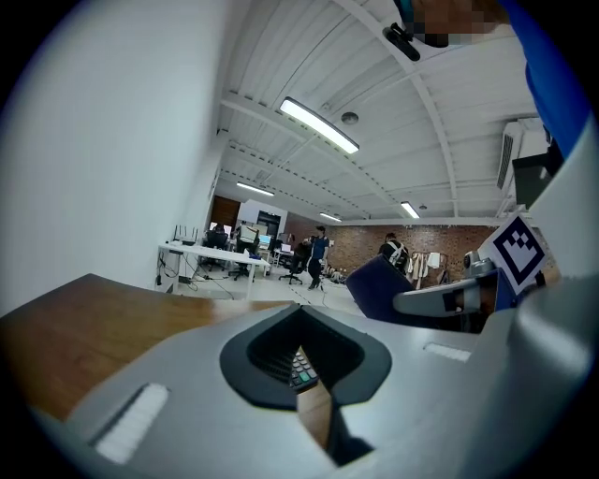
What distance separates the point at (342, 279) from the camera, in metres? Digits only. 4.926
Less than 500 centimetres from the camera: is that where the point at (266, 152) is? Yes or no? yes
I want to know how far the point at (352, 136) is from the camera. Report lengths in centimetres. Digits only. 193.4
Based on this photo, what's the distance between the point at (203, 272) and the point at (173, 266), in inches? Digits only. 64.3
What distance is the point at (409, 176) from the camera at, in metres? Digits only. 2.431
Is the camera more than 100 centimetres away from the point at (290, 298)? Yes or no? yes
